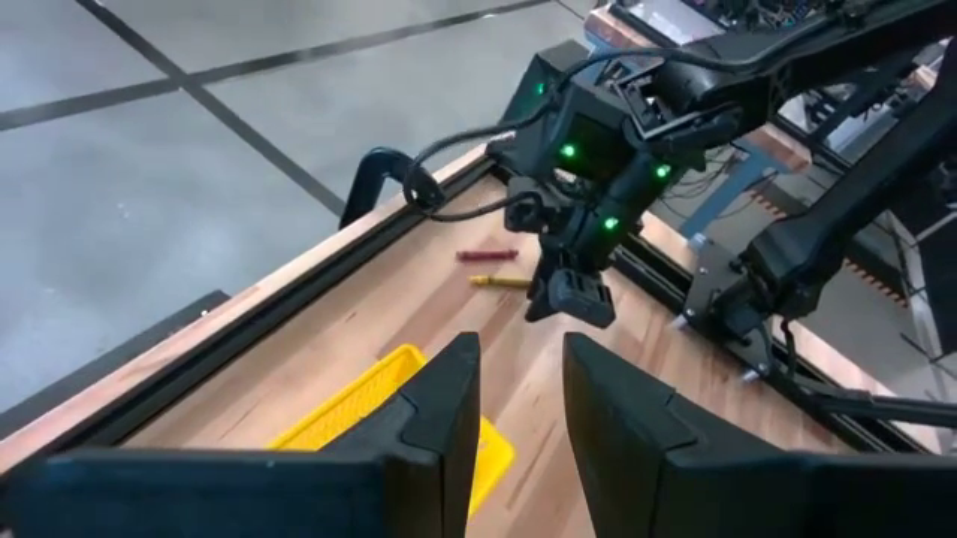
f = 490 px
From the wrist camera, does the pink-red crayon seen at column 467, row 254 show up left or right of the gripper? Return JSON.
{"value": "left"}
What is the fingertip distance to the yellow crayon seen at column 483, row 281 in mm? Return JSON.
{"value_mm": 405}
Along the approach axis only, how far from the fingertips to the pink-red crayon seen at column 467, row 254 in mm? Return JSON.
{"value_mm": 409}
